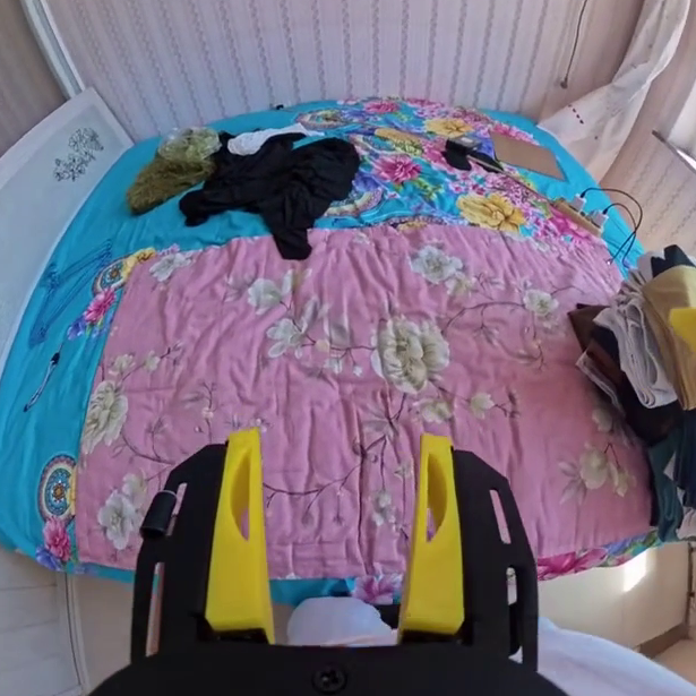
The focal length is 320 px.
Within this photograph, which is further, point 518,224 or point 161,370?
point 518,224

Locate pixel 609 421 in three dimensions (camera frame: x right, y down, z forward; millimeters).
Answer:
(607, 130, 580)

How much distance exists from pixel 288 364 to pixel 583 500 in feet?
2.281

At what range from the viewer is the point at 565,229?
36.96 inches

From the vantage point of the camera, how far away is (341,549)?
0.482 m

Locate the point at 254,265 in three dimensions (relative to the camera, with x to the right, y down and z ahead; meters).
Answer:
(-0.241, -0.223, 0.819)

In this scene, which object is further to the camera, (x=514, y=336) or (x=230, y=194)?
(x=230, y=194)

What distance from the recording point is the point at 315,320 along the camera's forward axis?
2.407ft

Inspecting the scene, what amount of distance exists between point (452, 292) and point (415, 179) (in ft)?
1.733

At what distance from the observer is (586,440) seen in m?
0.562

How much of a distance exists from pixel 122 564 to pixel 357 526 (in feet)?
1.717

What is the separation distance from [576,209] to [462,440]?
3.358 feet

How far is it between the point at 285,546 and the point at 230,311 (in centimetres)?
53.8

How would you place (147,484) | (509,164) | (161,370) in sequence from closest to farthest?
1. (147,484)
2. (161,370)
3. (509,164)

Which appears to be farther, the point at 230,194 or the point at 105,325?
the point at 230,194

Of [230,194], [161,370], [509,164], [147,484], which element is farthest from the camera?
[509,164]

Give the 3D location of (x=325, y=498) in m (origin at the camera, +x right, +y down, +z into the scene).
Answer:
(-0.041, 0.268, 0.529)

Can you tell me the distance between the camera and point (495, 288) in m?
0.759

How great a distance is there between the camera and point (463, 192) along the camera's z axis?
0.994 m

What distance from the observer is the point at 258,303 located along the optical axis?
0.756m

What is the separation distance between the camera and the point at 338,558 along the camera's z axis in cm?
47.6

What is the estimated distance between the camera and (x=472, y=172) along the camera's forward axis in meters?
1.064

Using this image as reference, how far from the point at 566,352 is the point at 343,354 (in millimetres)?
542
